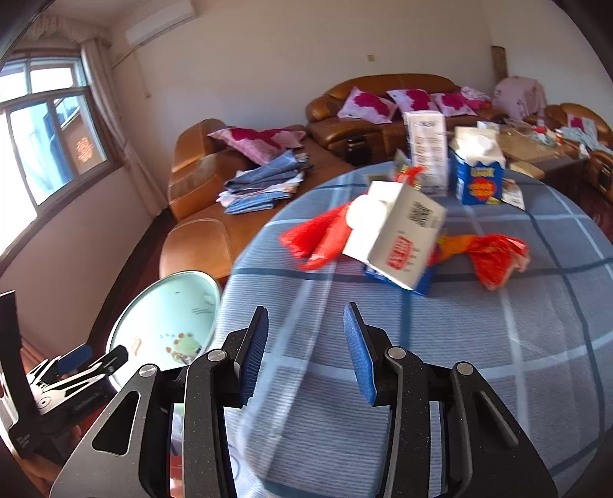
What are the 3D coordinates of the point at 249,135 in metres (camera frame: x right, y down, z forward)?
(-0.350, -0.766, 1.397)

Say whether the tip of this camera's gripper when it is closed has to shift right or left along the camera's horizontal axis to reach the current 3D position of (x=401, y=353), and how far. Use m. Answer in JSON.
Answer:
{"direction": "right", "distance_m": 0.033}

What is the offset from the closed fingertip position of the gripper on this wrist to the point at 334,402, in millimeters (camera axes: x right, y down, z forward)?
(21, 71, 15)

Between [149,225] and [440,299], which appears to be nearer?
[440,299]

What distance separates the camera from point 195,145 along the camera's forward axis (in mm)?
1274

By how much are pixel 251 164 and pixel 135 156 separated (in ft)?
5.357

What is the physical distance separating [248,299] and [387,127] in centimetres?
190.4

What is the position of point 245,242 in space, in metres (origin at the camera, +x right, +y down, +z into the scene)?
(-0.218, -0.035, 0.869)

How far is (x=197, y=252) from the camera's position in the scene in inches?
34.95

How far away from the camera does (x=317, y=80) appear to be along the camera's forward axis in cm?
210.6

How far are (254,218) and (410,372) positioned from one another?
901 mm

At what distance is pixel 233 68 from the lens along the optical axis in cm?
187.0

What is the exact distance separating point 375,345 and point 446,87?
3153mm

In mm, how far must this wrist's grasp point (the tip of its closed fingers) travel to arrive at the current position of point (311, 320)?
86

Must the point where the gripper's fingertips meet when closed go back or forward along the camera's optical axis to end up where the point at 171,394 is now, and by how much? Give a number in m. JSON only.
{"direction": "back", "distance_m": 0.069}

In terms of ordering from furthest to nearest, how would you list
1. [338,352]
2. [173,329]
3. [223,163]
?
[223,163] > [173,329] > [338,352]

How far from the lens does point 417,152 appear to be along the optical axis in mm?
290

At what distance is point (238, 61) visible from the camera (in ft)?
6.026

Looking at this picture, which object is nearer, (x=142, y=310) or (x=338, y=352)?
(x=338, y=352)

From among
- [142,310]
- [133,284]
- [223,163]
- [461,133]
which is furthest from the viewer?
[133,284]

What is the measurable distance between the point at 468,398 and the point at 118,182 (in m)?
2.647

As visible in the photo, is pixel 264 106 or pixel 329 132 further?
pixel 264 106

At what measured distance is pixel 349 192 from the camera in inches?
14.84

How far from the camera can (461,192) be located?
0.935 ft

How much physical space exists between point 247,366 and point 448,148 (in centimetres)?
37.7

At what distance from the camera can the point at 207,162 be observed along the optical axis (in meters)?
1.167

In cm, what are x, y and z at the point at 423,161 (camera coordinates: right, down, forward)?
(17.5, -13.1, 29.4)
